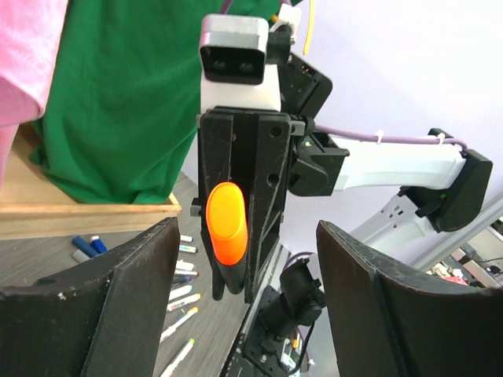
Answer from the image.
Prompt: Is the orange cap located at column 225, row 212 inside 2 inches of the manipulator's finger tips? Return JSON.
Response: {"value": true}

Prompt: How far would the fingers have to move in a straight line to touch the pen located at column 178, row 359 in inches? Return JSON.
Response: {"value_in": 13.5}

